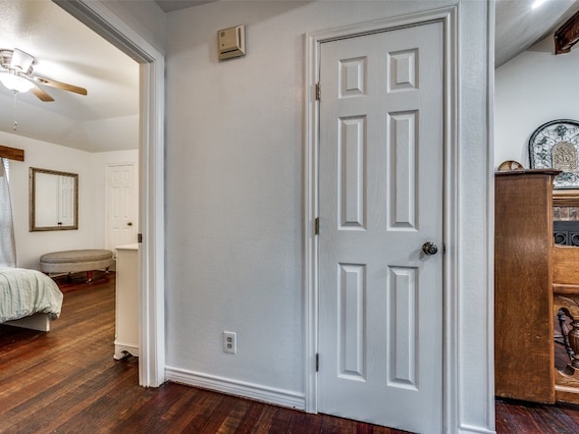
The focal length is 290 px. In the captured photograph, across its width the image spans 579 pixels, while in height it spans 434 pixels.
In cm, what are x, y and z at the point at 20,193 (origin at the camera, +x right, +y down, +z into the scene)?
(-404, -36, 420)

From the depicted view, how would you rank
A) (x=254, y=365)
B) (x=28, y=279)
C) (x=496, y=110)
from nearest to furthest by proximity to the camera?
1. (x=254, y=365)
2. (x=28, y=279)
3. (x=496, y=110)

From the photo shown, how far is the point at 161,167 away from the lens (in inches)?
70.7

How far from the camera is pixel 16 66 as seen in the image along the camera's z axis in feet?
8.19

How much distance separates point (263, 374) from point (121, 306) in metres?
1.21

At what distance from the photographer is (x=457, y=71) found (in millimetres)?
1373

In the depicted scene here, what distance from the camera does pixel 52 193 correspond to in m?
4.61

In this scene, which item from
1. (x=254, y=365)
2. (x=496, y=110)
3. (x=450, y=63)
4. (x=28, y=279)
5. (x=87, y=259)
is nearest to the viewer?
(x=450, y=63)

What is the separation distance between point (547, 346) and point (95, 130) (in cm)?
568

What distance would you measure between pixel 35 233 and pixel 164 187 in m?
4.12

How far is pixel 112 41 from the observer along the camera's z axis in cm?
154

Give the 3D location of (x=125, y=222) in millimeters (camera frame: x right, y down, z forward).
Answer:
(-2921, 100, 5034)

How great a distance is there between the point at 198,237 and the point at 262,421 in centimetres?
107

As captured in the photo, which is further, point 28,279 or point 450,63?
point 28,279

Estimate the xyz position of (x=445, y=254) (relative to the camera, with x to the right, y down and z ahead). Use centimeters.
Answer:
(75, 18, 139)

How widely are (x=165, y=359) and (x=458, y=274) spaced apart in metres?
1.80

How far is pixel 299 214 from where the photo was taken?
1.59 m

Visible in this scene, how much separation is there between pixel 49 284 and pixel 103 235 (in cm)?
284

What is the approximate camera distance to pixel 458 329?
4.55ft

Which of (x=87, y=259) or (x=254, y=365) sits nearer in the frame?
(x=254, y=365)

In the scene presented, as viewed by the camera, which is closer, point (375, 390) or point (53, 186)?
point (375, 390)

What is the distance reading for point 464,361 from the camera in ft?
4.57

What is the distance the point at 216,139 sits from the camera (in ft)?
5.70
